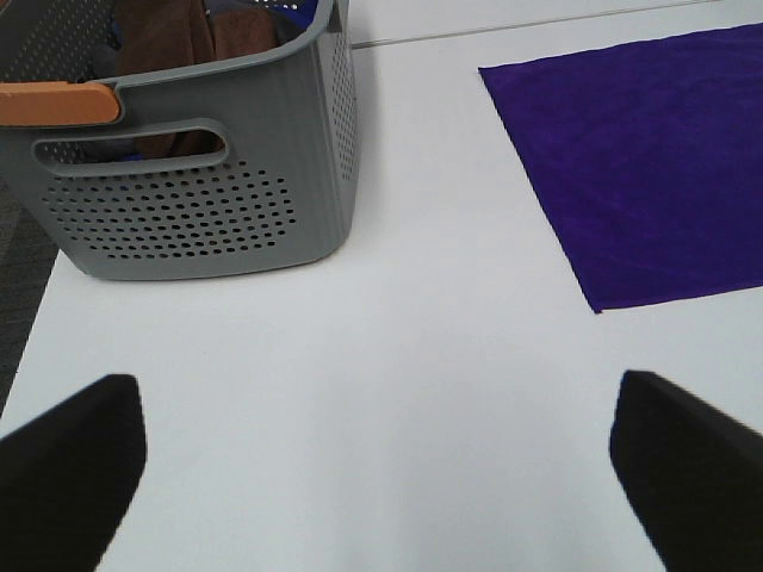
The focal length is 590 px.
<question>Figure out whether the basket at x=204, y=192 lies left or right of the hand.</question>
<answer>left</answer>
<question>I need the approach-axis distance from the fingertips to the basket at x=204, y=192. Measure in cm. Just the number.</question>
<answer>28.8</answer>
